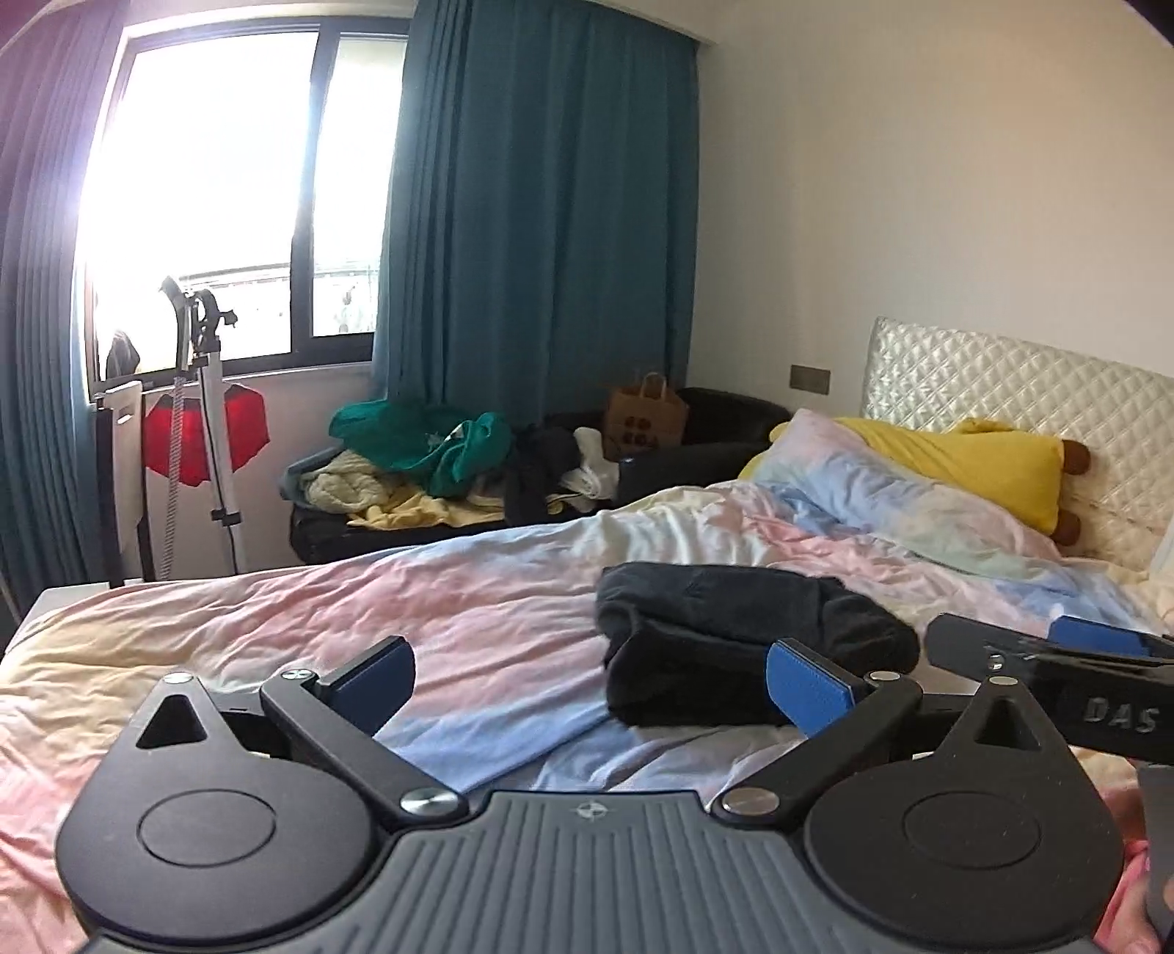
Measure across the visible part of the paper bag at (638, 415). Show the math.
Real size ≈ 30.6 cm
Opposite edges: (604, 423), (686, 404)
Apparent size = sqrt((686 - 604)^2 + (423 - 404)^2) = 84 px
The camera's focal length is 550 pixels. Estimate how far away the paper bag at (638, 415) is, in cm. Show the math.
Distance from the camera = focal length * real size / apparent size = 550 * 30.6 / 84 = 200.4 cm
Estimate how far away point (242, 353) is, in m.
1.637
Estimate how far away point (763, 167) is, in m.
1.675
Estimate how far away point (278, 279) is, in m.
1.623
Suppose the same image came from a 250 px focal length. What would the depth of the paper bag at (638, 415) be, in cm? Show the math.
Distance from the camera = focal length * real size / apparent size = 250 * 30.6 / 84 = 91.1 cm
